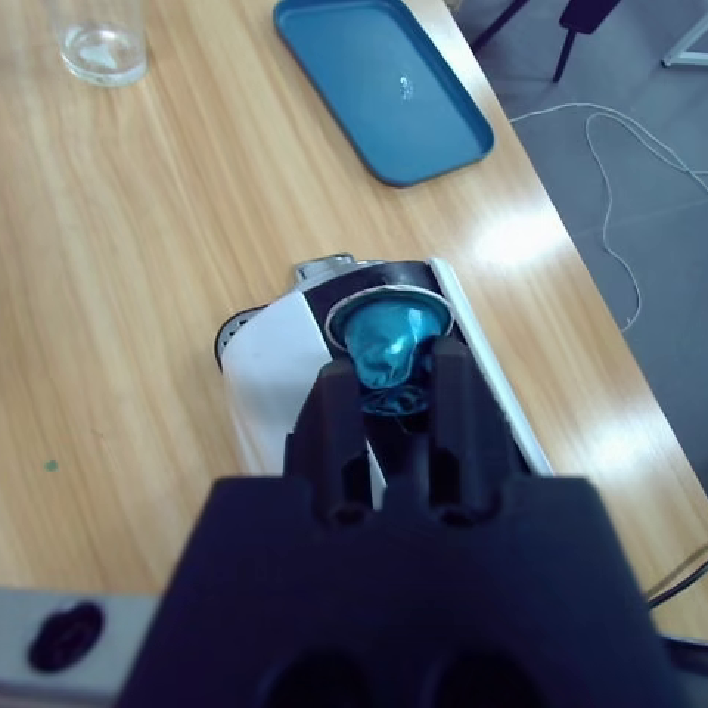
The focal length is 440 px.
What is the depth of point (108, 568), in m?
0.273
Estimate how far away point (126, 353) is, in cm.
31.3
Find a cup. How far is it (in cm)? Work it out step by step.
Location: (101, 33)
Opposite edges: (58, 43), (145, 43)
Size in the image = 145 - 58 = 87 px
Actual size ≈ 6.5 cm
Depth = focal length * actual size / size in the image = 440 * 6.5 / 87 = 32.9 cm
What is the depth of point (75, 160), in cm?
33.9
